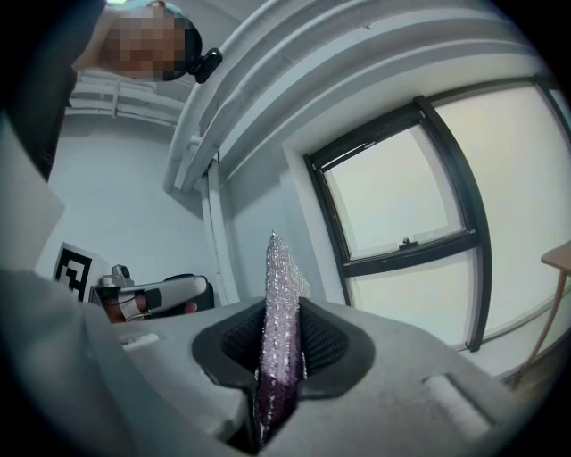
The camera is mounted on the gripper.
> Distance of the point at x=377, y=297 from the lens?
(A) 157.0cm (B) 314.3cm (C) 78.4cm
C
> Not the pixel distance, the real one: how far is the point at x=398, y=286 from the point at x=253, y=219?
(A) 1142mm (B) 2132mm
A
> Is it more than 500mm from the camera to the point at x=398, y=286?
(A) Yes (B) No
A
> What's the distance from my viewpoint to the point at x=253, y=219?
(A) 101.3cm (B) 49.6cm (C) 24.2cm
A
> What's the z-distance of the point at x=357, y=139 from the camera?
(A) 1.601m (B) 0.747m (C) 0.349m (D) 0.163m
B
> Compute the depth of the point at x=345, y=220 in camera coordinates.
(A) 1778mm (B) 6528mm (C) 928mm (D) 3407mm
C
